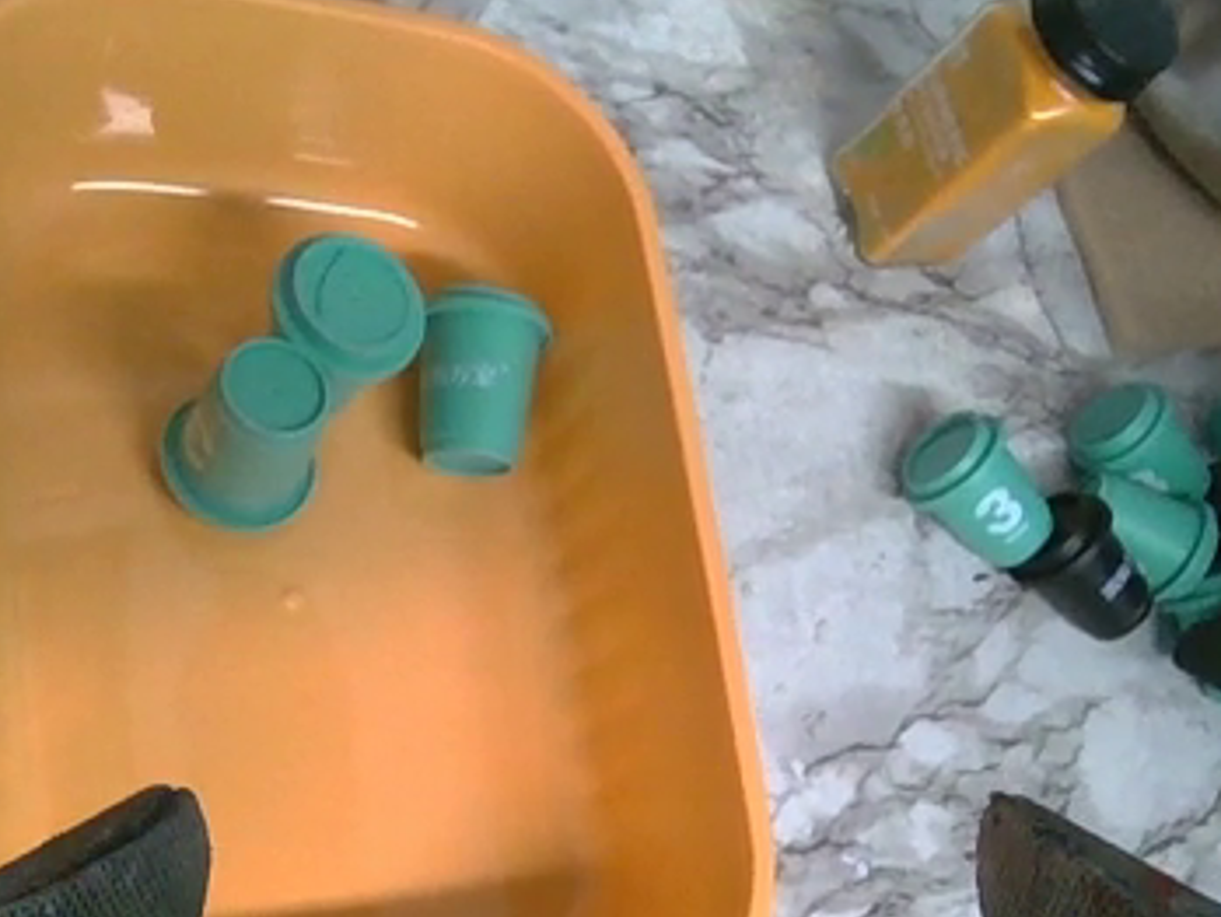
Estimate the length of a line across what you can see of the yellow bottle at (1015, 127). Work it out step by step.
Actual size ≈ 5.1 cm
Opposite edges: (949, 45), (1057, 178)
Size in pixels = √((1057 - 949)² + (178 - 45)²) = 171 px
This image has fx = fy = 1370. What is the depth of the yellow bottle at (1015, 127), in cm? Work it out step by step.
Distance from the camera = focal length · actual size / size in pixels = 1370 · 5.1 / 171 = 40.9 cm
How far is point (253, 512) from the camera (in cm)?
31.6
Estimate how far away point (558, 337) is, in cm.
35.5
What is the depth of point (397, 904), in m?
0.319
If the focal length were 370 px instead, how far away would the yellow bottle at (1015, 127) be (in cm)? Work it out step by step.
Distance from the camera = focal length · actual size / size in pixels = 370 · 5.1 / 171 = 11.0 cm
